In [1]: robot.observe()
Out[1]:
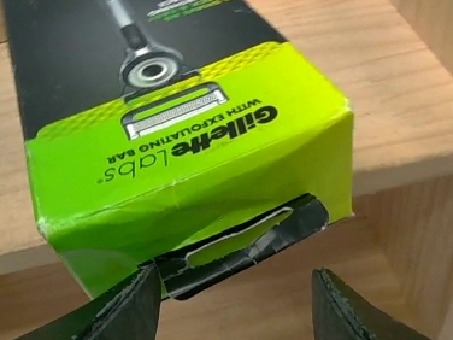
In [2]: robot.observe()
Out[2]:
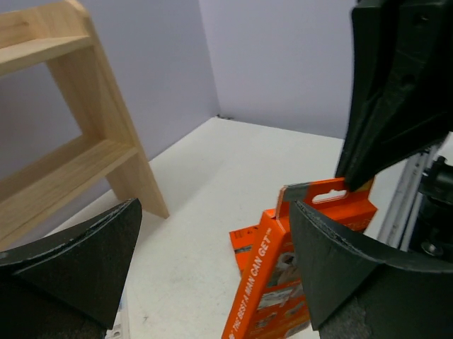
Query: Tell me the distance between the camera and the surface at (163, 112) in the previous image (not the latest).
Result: Looks like 15.5 cm.
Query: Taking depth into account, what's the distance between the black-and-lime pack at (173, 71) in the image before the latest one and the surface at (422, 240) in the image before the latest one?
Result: The distance is about 22.3 cm.
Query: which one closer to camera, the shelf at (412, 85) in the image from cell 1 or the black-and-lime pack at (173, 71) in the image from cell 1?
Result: The black-and-lime pack is nearer the lens.
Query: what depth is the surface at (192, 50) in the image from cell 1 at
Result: Approximately 17.7 cm.
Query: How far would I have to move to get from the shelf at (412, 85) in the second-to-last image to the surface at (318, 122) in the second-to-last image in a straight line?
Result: ~11.3 cm
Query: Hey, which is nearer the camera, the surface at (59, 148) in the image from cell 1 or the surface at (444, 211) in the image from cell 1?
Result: The surface at (59, 148) in the image from cell 1, it seems.
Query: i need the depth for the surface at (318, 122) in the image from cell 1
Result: It's about 13.9 cm away.
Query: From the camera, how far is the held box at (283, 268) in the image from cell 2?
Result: Depth: 20.2 cm.
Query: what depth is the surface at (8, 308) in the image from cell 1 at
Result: 44.1 cm from the camera.
